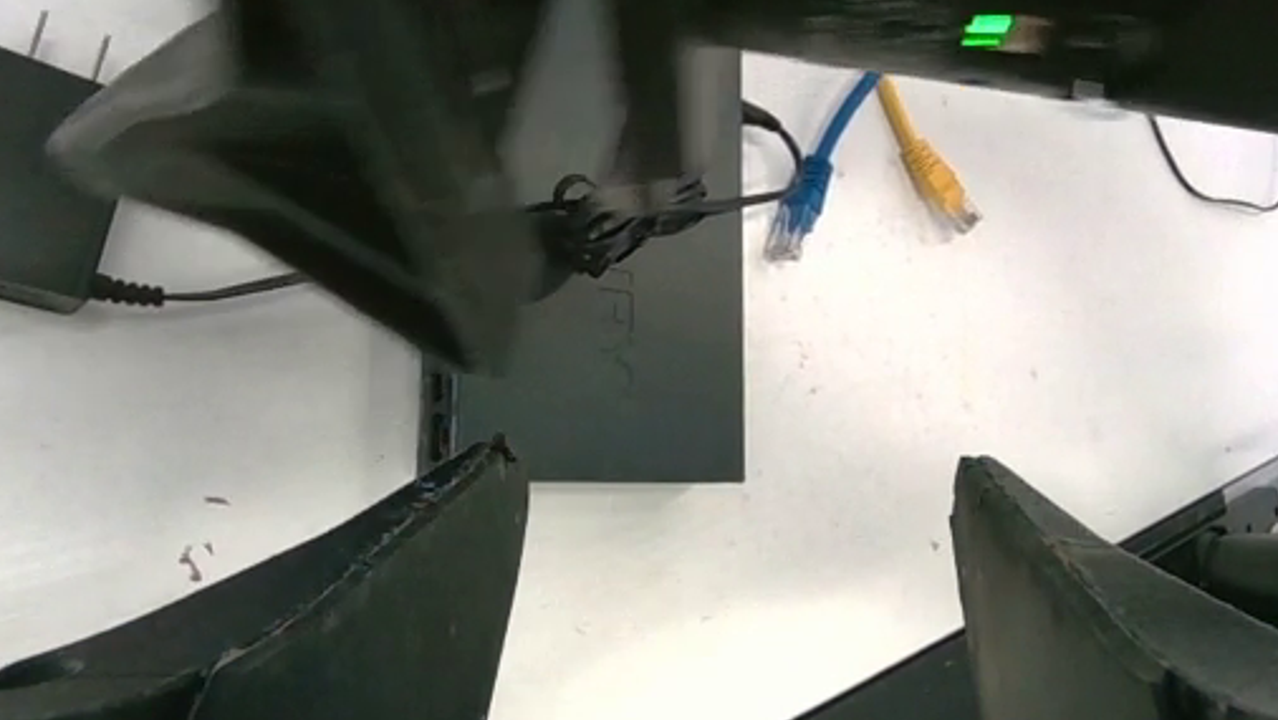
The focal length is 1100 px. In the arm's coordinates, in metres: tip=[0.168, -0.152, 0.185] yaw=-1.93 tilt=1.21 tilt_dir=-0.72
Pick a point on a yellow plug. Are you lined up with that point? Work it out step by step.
Yellow plug: pixel (930, 170)
Spot straight below the gripper: (273, 499)
Offset right in the picture ≈ 0.248 m
Offset up in the picture ≈ 0.145 m
Picture right, in the arm's axes = (cos(yaw), sin(yaw)) = (cos(-1.93), sin(-1.93)) = (-0.352, -0.936)
Picture up, in the arm's axes = (-sin(yaw), cos(yaw)) = (0.936, -0.352)
Move = offset right · picture right + offset up · picture up = 0.248 · (-0.352, -0.936) + 0.145 · (0.936, -0.352) = (0.048, -0.283) m
Goal = tip + move = (0.168, -0.152) + (0.048, -0.283) = (0.216, -0.435) m
Length of the move = √(0.048² + (-0.283)²) = 0.287 m
Lined up (within 0.02 m)? 0.287 ≥ 0.02, so no
